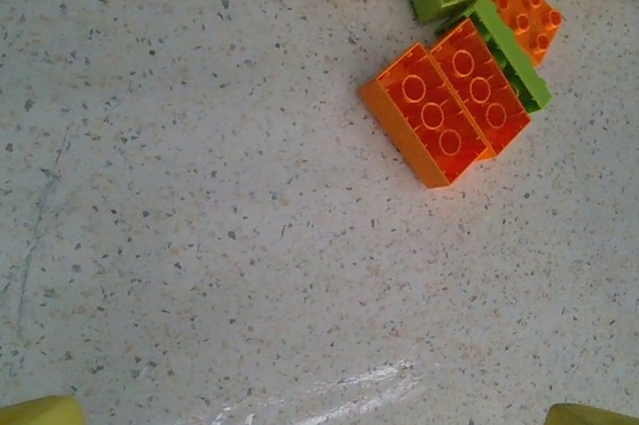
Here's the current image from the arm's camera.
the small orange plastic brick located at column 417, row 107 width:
4 cm
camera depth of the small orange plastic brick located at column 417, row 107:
22 cm
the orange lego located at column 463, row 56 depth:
23 cm
